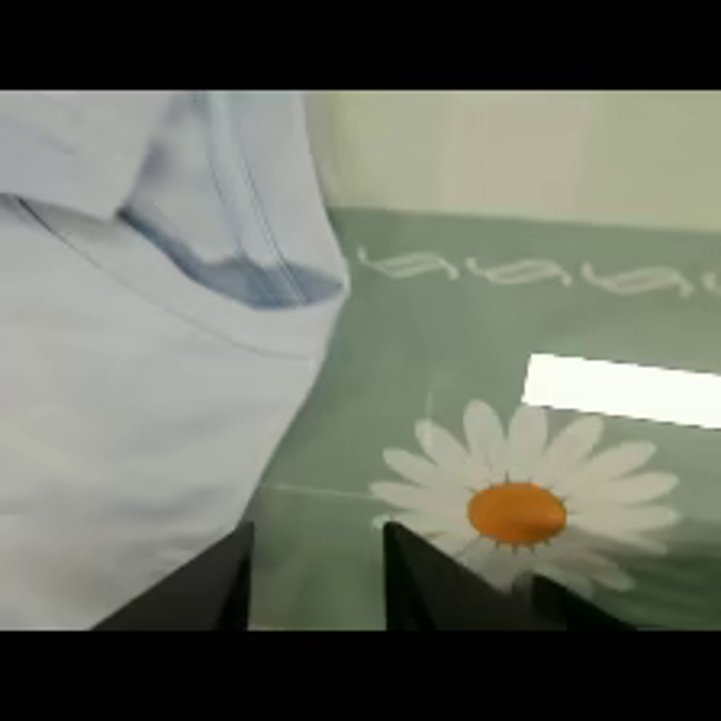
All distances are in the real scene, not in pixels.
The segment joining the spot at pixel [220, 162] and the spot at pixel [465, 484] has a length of 15.3 centimetres.
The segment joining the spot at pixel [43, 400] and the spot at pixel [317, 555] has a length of 14.4 centimetres.
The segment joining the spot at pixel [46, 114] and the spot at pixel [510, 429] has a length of 19.3 centimetres.
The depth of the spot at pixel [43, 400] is 33.0 centimetres.
